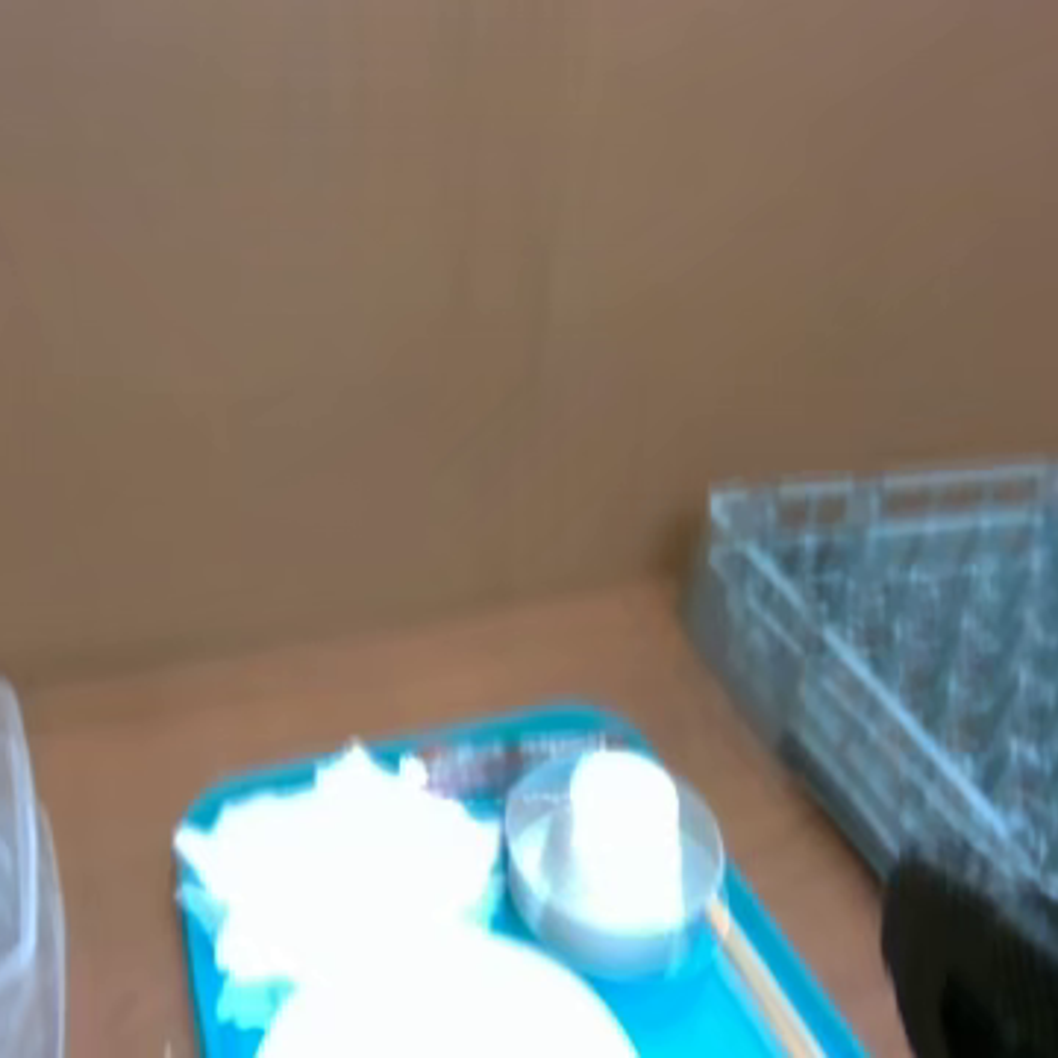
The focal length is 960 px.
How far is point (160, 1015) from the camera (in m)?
0.493
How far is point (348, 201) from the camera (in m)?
0.548
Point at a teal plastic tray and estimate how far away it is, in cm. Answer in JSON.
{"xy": [686, 1015], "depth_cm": 50.4}
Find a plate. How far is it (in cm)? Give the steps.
Pixel: (465, 997)
Edge pixels: (292, 993), (595, 993)
Apparent size = 595 - 292 = 303 px
Physical size ~ 15.8 cm
Distance from the camera = focal length * physical size / apparent size = 960 * 15.8 / 303 = 50.1 cm
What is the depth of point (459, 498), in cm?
69.0
